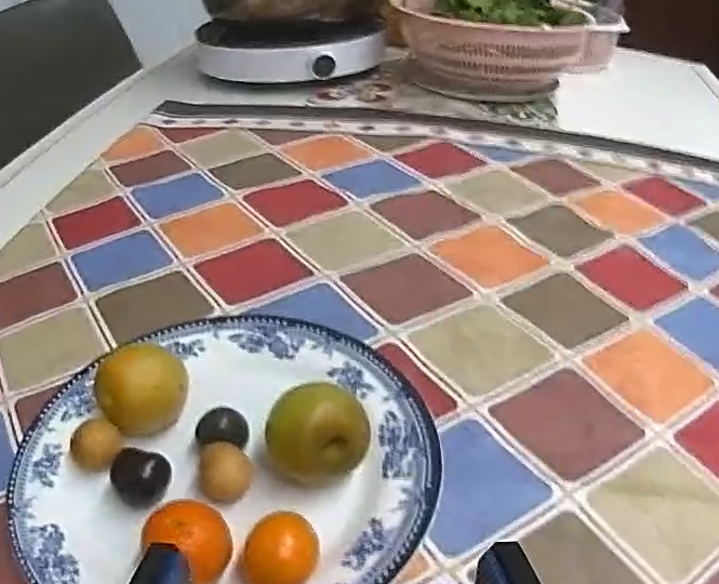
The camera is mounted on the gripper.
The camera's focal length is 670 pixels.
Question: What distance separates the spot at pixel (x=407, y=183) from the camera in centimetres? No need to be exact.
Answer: 58 cm

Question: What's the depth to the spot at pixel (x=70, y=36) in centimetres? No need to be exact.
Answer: 92 cm

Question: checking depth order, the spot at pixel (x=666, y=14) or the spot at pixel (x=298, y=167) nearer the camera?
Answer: the spot at pixel (x=298, y=167)

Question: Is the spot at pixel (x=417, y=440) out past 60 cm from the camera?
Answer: no

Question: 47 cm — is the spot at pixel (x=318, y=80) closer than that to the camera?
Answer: no

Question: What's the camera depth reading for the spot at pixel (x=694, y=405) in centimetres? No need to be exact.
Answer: 36 cm

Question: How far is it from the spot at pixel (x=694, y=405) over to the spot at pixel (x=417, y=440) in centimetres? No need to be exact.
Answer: 18 cm

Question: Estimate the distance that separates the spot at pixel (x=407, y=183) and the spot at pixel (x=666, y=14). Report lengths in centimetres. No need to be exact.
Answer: 204 cm

